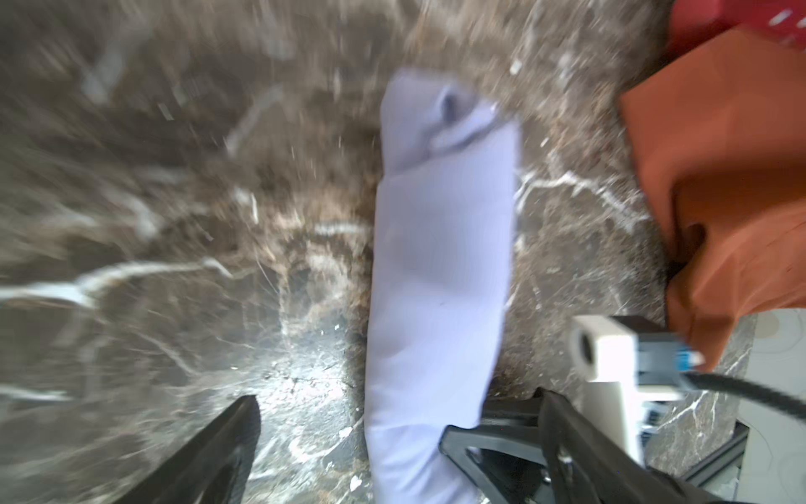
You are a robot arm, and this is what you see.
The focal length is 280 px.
Q: For the tool to point directly at the lavender cloth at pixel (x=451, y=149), does it move up or down in the camera picture?
A: up
Q: Which side of the fingers is the lavender cloth on, and how far over? Use cm. Just the number. Count left as positive.
A: -2.3
Q: What is the remaining forward travel for the fingers to reach the lavender cloth? Use cm. Just the number.
A: 6.9
